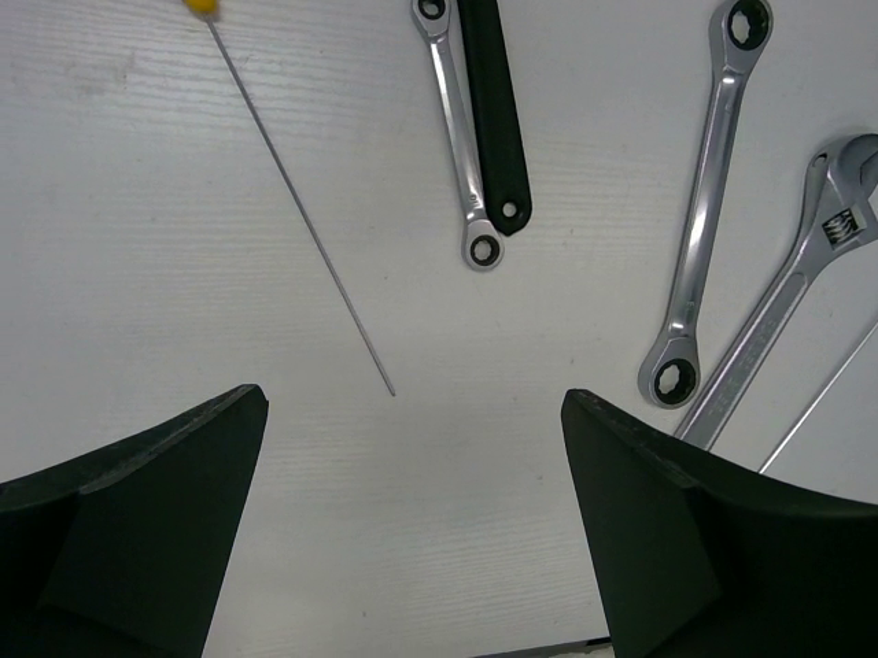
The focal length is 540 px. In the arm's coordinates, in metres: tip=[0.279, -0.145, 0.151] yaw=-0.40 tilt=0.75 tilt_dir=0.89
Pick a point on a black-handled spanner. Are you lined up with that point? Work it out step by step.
Black-handled spanner: pixel (490, 115)
Spot straight below the gripper: (359, 327)
Error right in the image ≈ 0.065 m
Error up in the image ≈ 0.106 m
Image right, in the arm's axes = (cos(yaw), sin(yaw)) = (cos(-0.40), sin(-0.40)) = (0.921, -0.389)
Image up, in the arm's axes = (-sin(yaw), cos(yaw)) = (0.389, 0.921)
Move = error right * image right + error up * image up = 0.065 * (0.921, -0.389) + 0.106 * (0.389, 0.921) = (0.101, 0.072) m
New position = tip + move = (0.279, -0.145) + (0.101, 0.072) = (0.380, -0.073) m
Distance to move = sqrt(0.101^2 + 0.072^2) = 0.124 m
Lined up (within 0.02 m)? 0.124 >= 0.02, so no
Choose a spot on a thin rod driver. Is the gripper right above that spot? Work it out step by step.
Thin rod driver: pixel (298, 203)
Spot straight below the gripper: (359, 327)
Error right in the image ≈ -0.028 m
Error up in the image ≈ 0.062 m
Image right, in the arm's axes = (cos(yaw), sin(yaw)) = (cos(-0.40), sin(-0.40)) = (0.921, -0.389)
Image up, in the arm's axes = (-sin(yaw), cos(yaw)) = (0.389, 0.921)
Move = error right * image right + error up * image up = -0.028 * (0.921, -0.389) + 0.062 * (0.389, 0.921) = (-0.002, 0.068) m
New position = tip + move = (0.279, -0.145) + (-0.002, 0.068) = (0.277, -0.077) m
Distance to move = sqrt((-0.002)^2 + 0.068^2) = 0.068 m
Lined up (within 0.02 m)? 0.068 >= 0.02, so no
